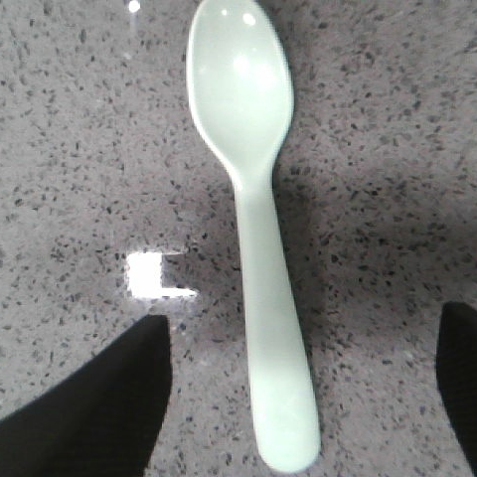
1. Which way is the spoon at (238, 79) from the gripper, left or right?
left
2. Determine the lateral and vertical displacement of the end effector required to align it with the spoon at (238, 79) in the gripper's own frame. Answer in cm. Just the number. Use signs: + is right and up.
(-1.9, 5.6)
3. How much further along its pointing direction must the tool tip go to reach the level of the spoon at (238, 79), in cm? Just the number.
5.7
